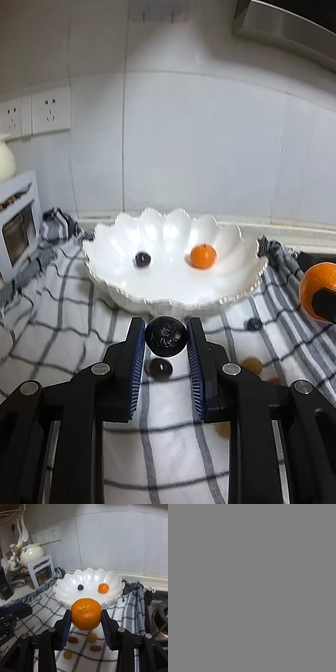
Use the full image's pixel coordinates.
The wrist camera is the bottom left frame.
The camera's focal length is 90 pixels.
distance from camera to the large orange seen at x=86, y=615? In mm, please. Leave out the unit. 103
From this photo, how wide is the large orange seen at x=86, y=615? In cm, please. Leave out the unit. 4
